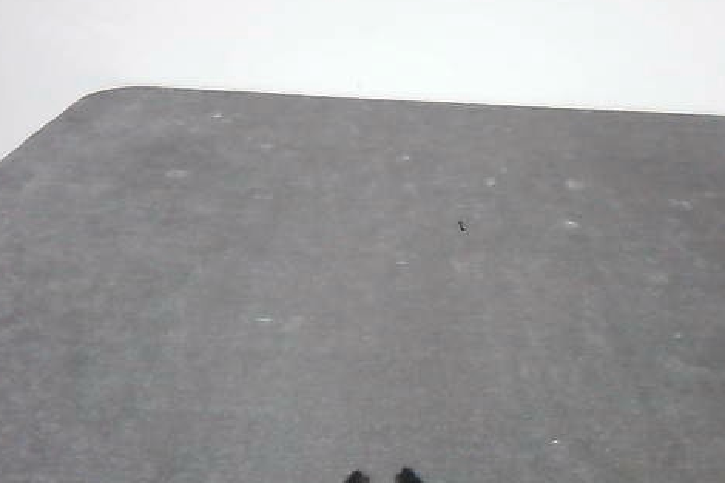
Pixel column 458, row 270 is 0.0 inches above the table.
